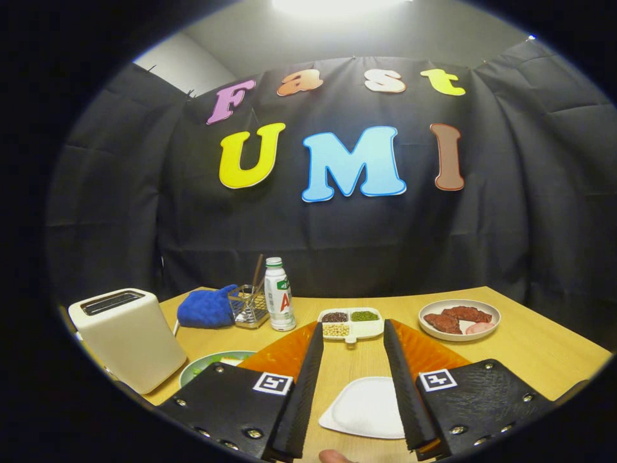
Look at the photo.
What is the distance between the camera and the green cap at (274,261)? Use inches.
18.3
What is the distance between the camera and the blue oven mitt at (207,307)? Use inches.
18.8
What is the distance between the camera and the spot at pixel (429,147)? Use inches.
23.4
